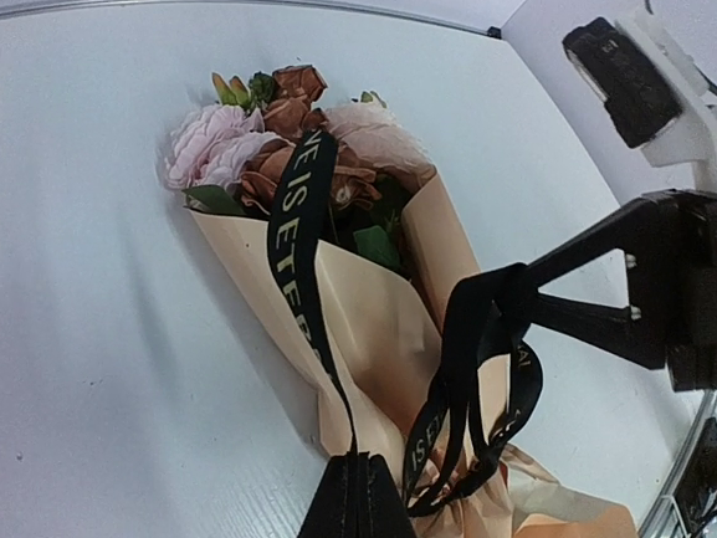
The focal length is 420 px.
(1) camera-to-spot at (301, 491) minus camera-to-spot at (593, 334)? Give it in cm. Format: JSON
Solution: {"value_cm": 7.0}
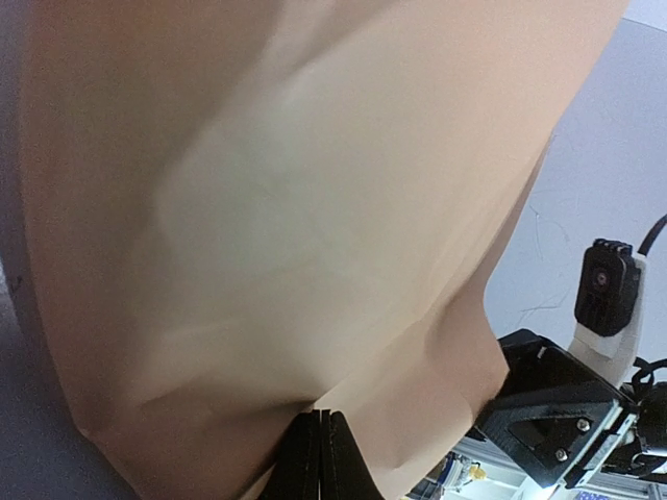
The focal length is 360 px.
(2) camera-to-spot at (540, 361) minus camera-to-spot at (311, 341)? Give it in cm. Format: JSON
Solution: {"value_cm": 10.0}
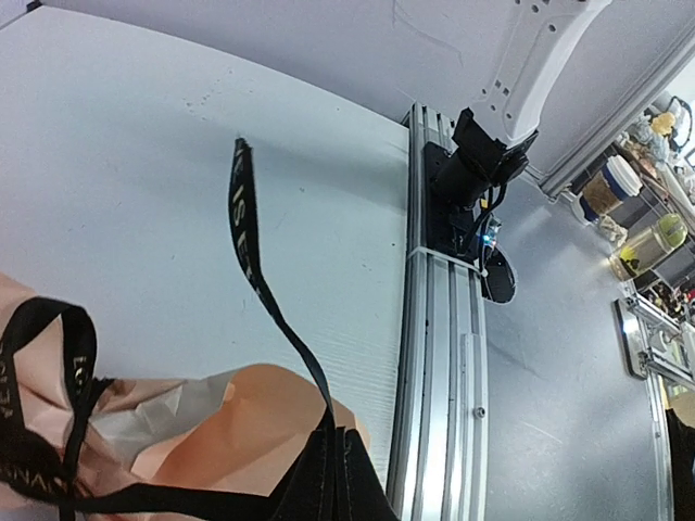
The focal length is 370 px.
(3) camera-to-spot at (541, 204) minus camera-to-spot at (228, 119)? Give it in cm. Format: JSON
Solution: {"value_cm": 18.6}
